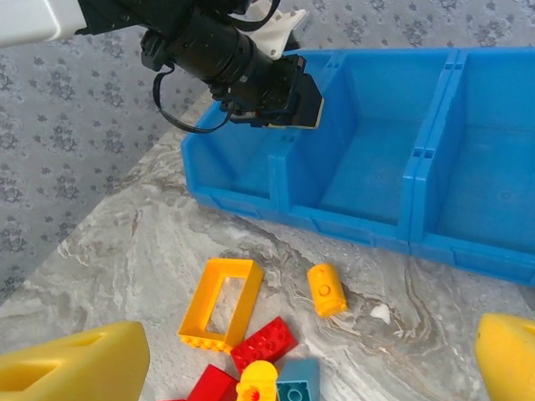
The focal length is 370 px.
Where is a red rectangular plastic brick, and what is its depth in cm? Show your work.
Location: (272, 341)
Edges: (237, 367), (289, 330)
Apparent size = √((289 - 237)² + (367 - 330)²) = 64 px
Physical size ≈ 6.3 cm
Depth = focal length · physical size / apparent size = 370 · 6.3 / 64 = 36.4 cm
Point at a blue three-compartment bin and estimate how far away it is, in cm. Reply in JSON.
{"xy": [461, 158], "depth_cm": 46.8}
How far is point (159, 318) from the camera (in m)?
0.47
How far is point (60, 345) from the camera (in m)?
0.08
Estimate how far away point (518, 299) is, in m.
0.36
